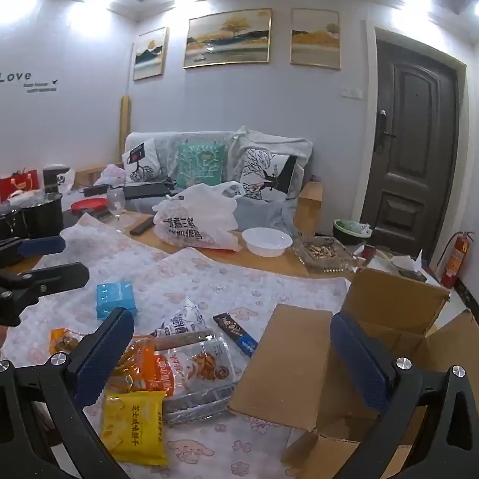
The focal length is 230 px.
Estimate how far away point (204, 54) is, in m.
1.546
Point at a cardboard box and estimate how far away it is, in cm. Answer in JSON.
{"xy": [295, 382], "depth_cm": 16.9}
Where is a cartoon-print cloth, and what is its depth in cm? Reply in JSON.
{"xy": [227, 445], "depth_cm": 19.1}
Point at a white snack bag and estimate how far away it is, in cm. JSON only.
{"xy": [198, 218], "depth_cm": 55.4}
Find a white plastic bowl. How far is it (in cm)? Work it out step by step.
Pixel: (265, 241)
Opposite edges: (243, 239), (290, 245)
Size in the image = sqrt((290 - 243)**2 + (245 - 239)**2) = 47 px
True size ~ 12.8 cm
Distance from the camera = focal length * true size / size in the image = 230 * 12.8 / 47 = 62.6 cm
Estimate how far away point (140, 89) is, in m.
1.887
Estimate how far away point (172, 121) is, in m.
1.909
